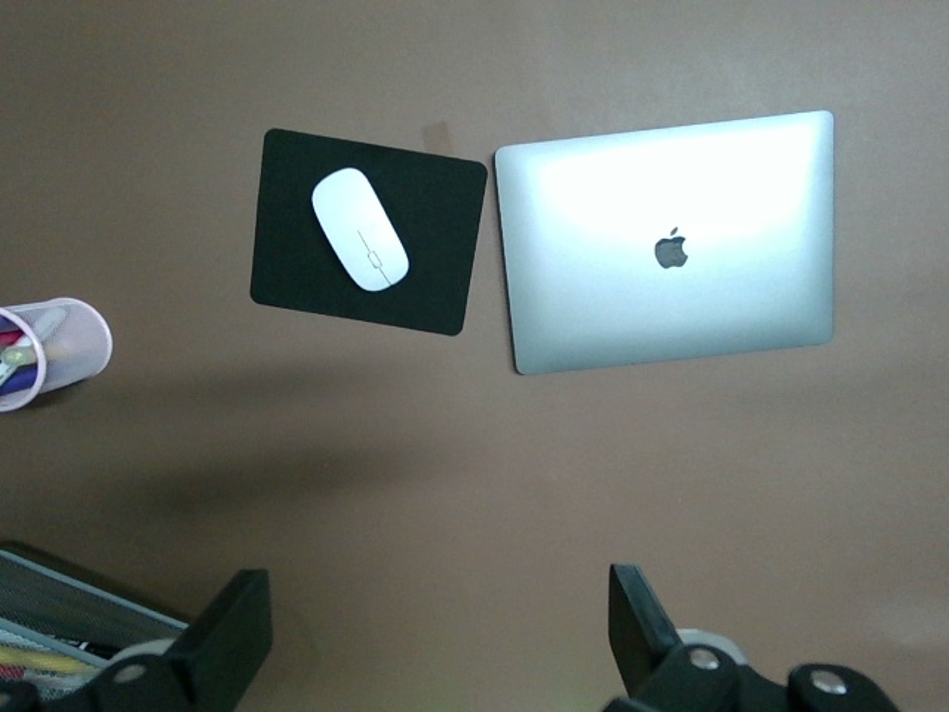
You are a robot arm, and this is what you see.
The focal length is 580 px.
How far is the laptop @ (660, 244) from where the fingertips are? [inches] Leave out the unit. 17.4
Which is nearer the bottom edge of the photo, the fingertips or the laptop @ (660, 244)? the fingertips
